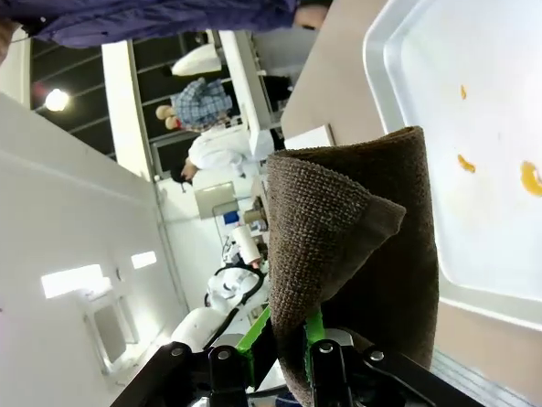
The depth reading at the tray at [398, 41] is 360 mm.
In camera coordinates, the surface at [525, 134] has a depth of 218 mm.
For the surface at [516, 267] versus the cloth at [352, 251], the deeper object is the surface at [516, 267].
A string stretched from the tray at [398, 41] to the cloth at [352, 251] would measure 355 mm.
